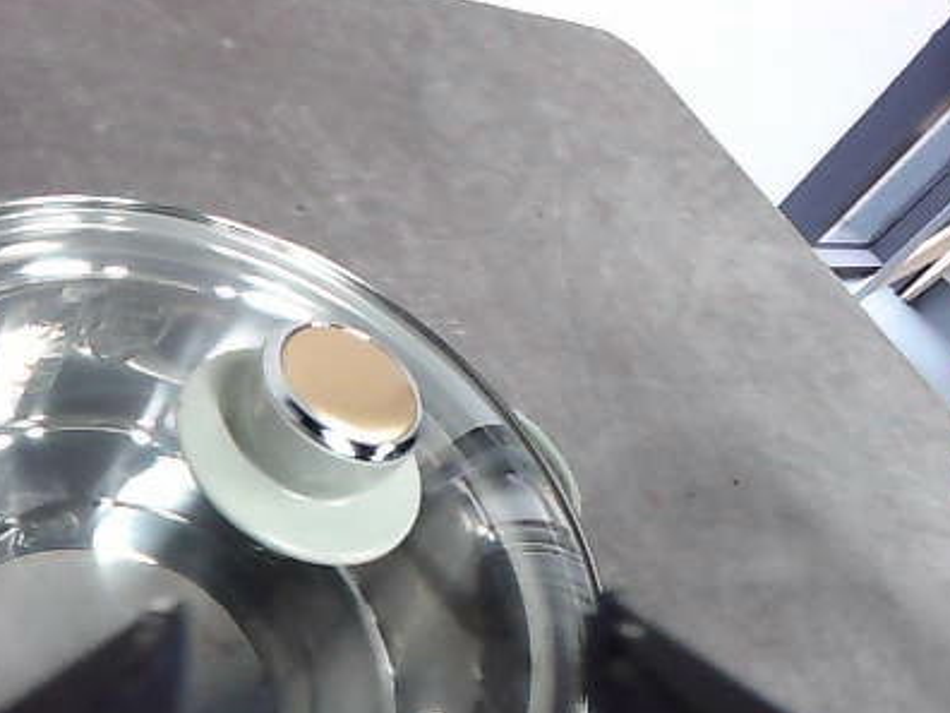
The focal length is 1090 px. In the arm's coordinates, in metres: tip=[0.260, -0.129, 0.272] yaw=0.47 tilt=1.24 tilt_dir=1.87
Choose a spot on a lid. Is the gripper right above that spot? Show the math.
Lid: at (68, 414)
Going straight down, the gripper lands: below the picture
Gap right in the picture ≈ -0.035 m
Gap up in the picture ≈ 0.186 m
Picture right, in the arm's axes = (cos(yaw), sin(yaw)) = (cos(0.47), sin(0.47)) = (0.892, 0.453)
Picture up, in the arm's axes = (-sin(yaw), cos(yaw)) = (-0.453, 0.892)
Move = gap right * picture right + gap up * picture up = -0.035 * (0.892, 0.453) + 0.186 * (-0.453, 0.892) = (-0.115, 0.150) m
New position = tip + move = (0.260, -0.129) + (-0.115, 0.150) = (0.145, 0.021) m
Distance to move = sqrt((-0.115)^2 + 0.150^2) = 0.189 m
Lined up (within 0.02 m)? 0.189 >= 0.02, so no
